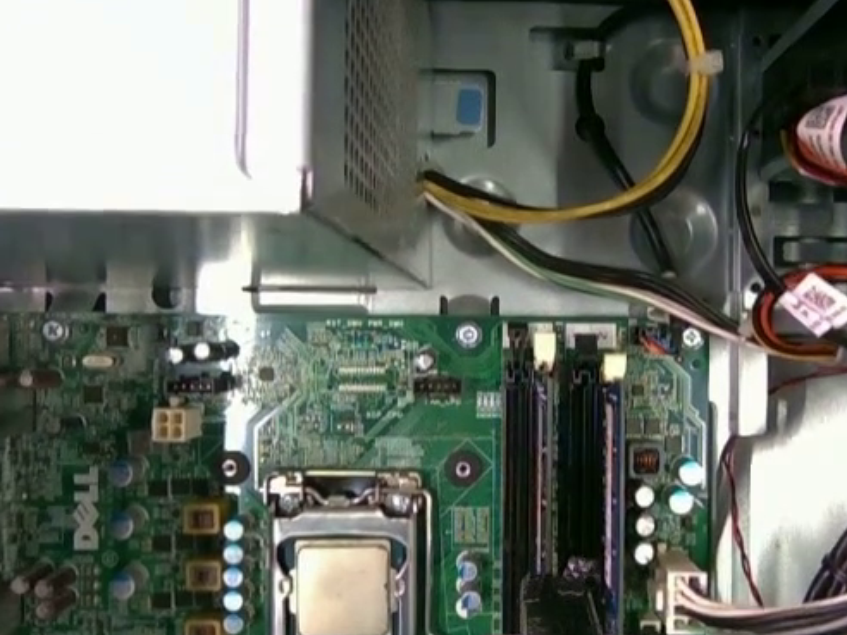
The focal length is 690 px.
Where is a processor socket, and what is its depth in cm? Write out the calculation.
Position in the image: (346, 591)
Opposite edges: (291, 591), (389, 591)
Size in the image = 389 - 291 = 98 px
Actual size ≈ 3.1 cm
Distance from the camera = focal length · actual size / size in the image = 690 · 3.1 / 98 = 21.8 cm
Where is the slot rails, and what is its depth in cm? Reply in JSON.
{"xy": [581, 450], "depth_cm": 21.4}
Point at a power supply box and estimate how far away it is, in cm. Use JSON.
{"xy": [140, 69], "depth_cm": 7.9}
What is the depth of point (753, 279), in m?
0.232
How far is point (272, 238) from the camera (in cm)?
10.5
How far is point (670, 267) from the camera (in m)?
0.232
